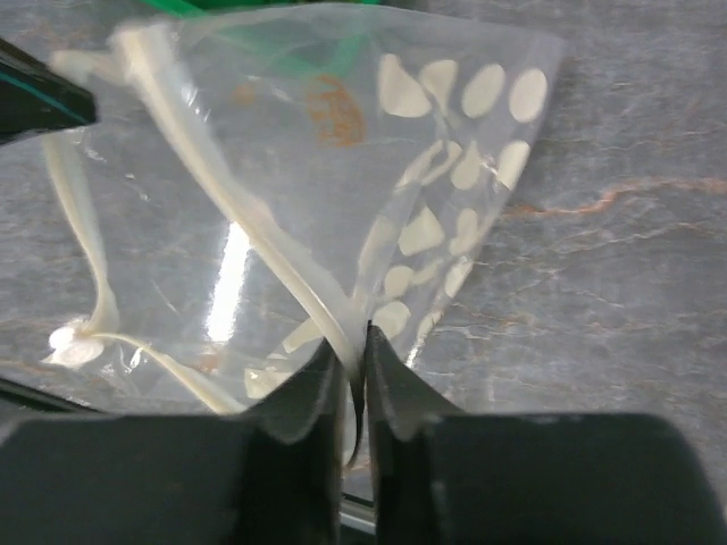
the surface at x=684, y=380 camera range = 34.4 centimeters
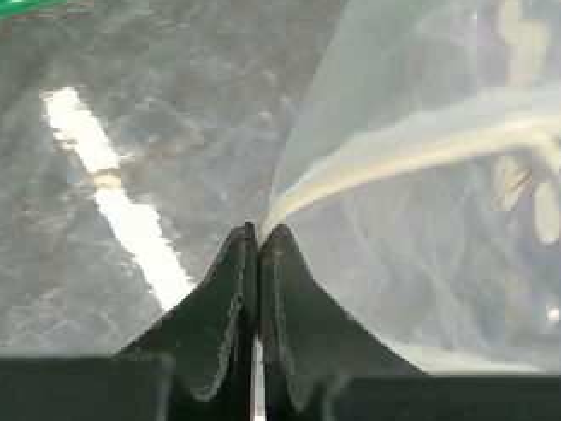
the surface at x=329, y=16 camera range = 32.7 centimeters
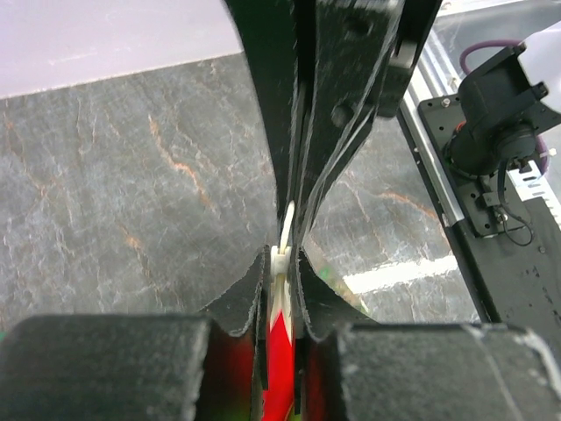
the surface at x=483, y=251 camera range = 39.7 centimeters
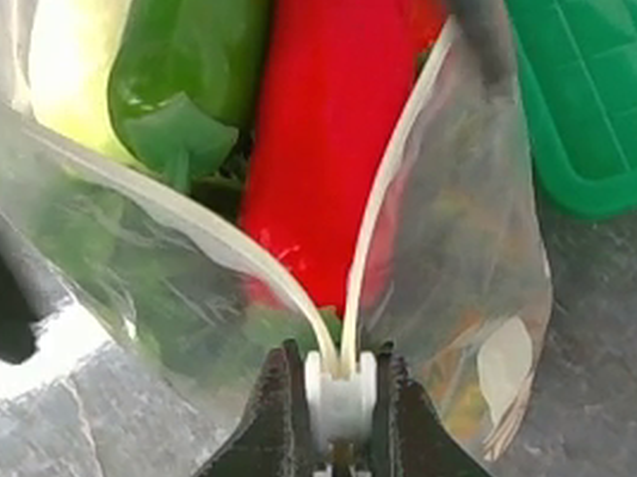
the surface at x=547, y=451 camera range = 35.2 centimeters
